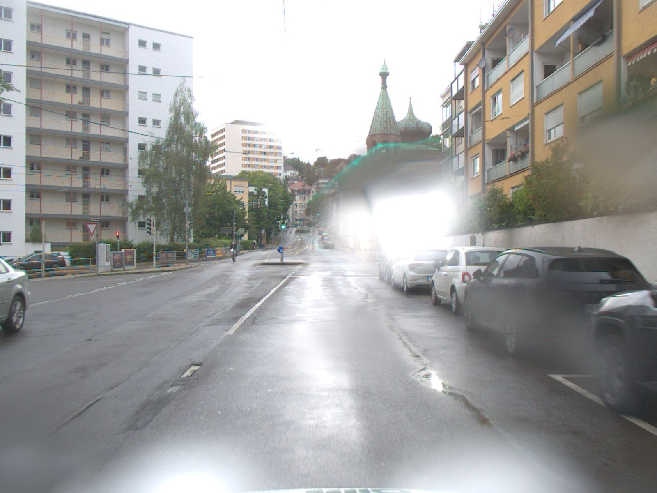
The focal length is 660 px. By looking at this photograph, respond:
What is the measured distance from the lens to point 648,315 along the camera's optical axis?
589 centimetres

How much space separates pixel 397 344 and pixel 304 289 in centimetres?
1322

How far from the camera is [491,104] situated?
40406 millimetres

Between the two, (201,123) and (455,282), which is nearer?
(455,282)

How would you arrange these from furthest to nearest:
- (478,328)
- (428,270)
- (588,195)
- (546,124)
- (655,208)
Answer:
1. (546,124)
2. (428,270)
3. (588,195)
4. (655,208)
5. (478,328)

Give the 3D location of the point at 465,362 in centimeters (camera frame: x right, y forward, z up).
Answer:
(193, 942, -156)

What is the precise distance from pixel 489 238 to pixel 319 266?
17585 millimetres

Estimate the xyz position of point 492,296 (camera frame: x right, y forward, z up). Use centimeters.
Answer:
(269, 1086, -77)

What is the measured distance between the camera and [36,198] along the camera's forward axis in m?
68.5

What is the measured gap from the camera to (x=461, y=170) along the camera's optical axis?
1938 inches

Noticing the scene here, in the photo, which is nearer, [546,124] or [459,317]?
[459,317]

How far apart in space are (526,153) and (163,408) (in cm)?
2984

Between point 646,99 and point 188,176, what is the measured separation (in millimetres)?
54065

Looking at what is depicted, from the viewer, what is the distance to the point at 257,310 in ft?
54.2

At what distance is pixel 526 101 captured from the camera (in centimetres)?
3389

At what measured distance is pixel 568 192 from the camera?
20552mm

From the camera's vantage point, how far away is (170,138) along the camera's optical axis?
7130 cm

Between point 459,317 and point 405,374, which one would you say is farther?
point 459,317

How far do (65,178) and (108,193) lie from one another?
4.53 metres

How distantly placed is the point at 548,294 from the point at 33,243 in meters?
60.4

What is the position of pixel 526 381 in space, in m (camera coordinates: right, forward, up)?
(2.44, 8.22, -1.59)

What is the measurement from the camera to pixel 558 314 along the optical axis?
28.1 ft

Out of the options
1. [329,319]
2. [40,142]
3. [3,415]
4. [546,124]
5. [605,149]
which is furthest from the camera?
[40,142]
